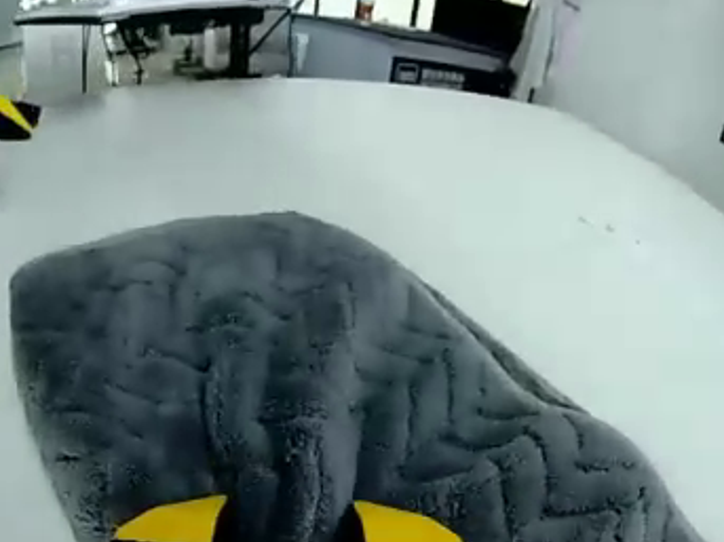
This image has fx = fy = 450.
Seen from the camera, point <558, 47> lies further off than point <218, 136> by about 179.5 centimetres.
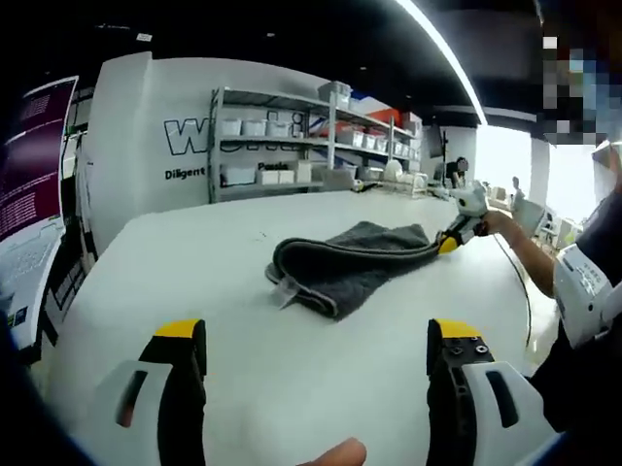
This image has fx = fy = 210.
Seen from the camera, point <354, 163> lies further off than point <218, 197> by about 185.9 centimetres.
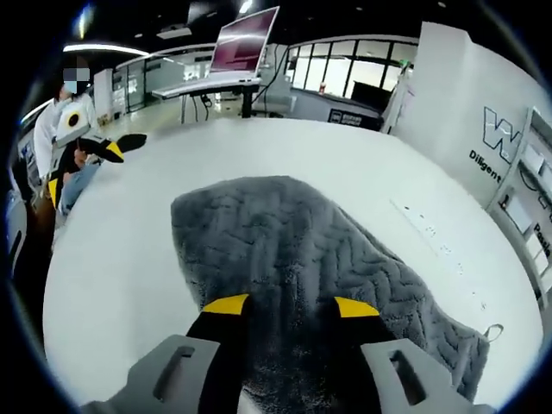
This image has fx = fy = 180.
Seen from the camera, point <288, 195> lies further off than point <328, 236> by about 4.0 centimetres.
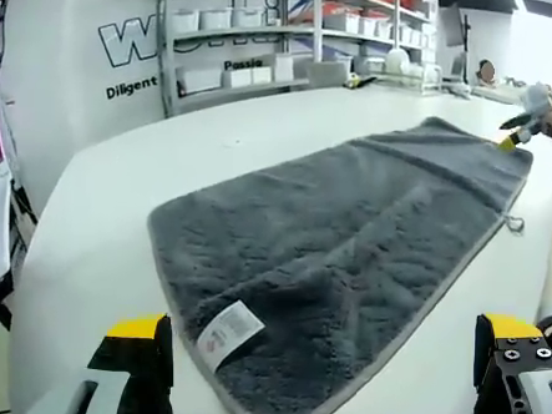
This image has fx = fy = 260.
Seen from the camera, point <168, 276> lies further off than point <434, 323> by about 7.7 centimetres.
